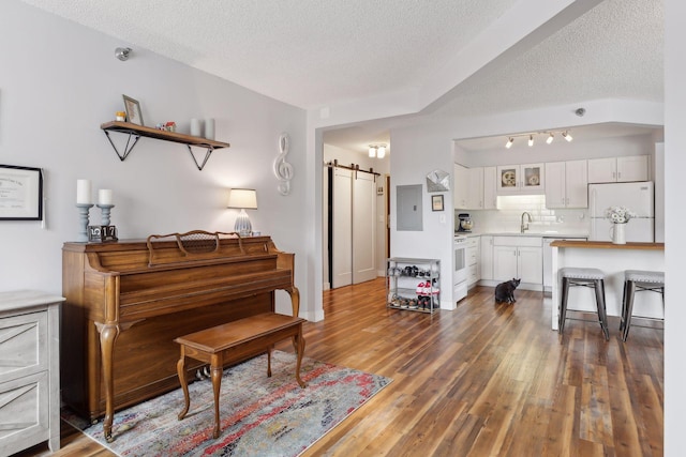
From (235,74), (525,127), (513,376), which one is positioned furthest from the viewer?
(525,127)

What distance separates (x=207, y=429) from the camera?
2.23m

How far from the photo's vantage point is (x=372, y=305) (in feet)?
17.9

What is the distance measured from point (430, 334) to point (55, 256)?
3.32 m

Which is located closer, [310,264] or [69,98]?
[69,98]

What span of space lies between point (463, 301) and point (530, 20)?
4207 mm

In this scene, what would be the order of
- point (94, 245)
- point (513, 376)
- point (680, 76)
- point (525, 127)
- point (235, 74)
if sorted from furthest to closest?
point (525, 127) > point (235, 74) > point (513, 376) > point (94, 245) > point (680, 76)

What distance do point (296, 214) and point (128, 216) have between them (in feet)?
6.36

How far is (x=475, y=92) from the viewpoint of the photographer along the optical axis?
3.96 metres

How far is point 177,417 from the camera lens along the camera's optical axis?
2363 mm

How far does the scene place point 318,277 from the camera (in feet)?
15.4

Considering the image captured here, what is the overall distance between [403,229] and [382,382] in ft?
9.92

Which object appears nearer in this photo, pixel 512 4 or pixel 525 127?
pixel 512 4

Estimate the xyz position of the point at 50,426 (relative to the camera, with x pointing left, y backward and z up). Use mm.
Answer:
(1535, -2033, -1042)

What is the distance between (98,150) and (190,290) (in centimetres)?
119

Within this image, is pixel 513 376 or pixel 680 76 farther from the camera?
pixel 513 376

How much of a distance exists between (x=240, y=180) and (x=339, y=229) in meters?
3.26

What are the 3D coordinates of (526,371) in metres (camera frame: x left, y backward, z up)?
(-1.45, -3.05, -1.13)

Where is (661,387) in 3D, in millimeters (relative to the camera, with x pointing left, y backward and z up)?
(-2252, -2732, -1128)

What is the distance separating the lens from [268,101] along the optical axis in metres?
4.08

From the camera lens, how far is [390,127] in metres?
5.53

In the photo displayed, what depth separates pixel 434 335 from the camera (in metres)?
4.02

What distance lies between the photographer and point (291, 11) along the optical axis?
2.46m
